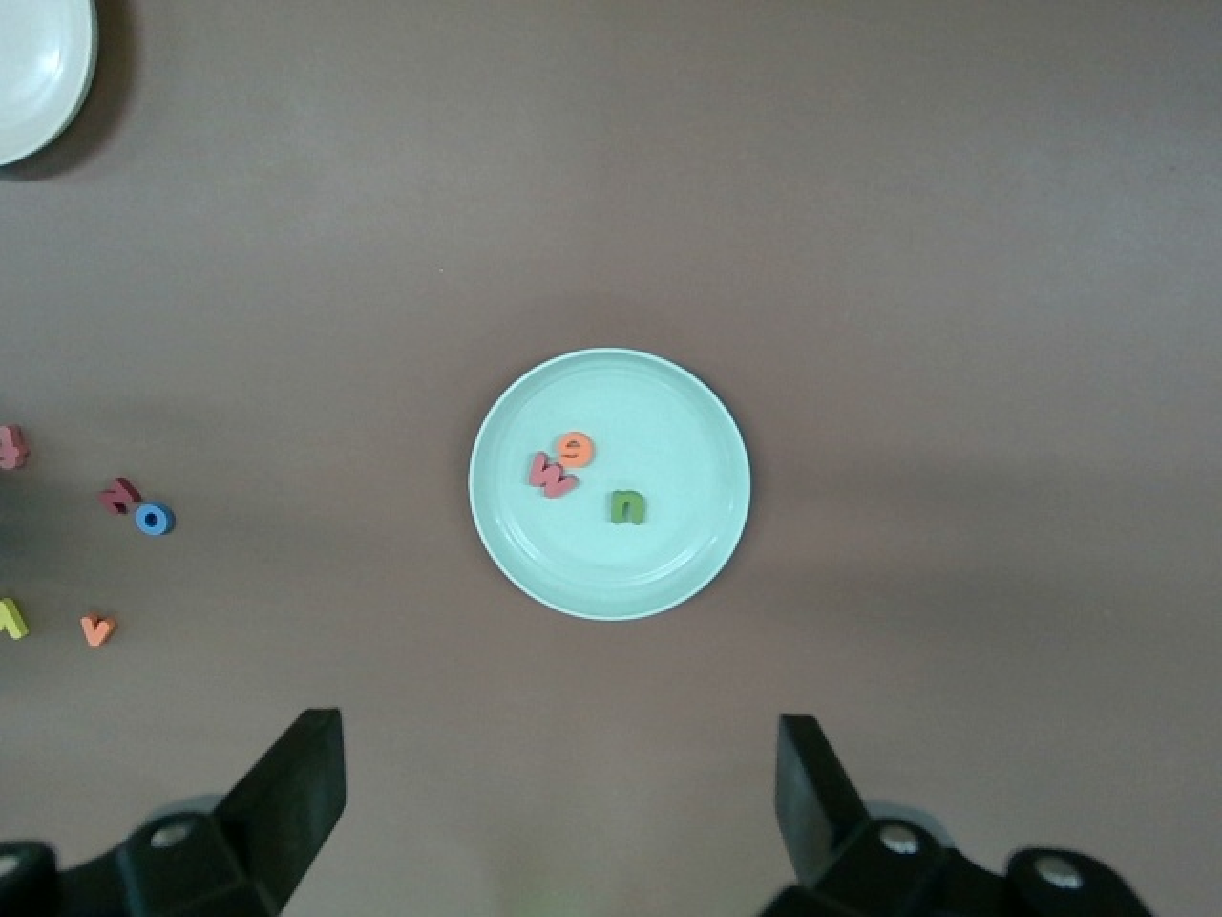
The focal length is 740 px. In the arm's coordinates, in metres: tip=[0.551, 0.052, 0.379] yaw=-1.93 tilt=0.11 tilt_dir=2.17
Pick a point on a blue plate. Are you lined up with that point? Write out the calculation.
Blue plate: at (669, 440)
Where the gripper would land: (628, 437)
Gap right in the picture ~ 0.029 m
Gap up in the picture ~ -0.002 m
Picture right, in the arm's axes = (cos(yaw), sin(yaw)) = (cos(-1.93), sin(-1.93)) = (-0.352, -0.936)
Picture up, in the arm's axes = (-sin(yaw), cos(yaw)) = (0.936, -0.352)
Move = gap right * picture right + gap up * picture up = 0.029 * (-0.352, -0.936) + (-0.002) * (0.936, -0.352) = (-0.012, -0.026) m
Goal = tip + move = (0.551, 0.052) + (-0.012, -0.026) = (0.539, 0.026) m
Length of the move = sqrt((-0.012)**2 + (-0.026)**2) = 0.029 m
Lined up (within 0.02 m)? 0.029 >= 0.02, so no
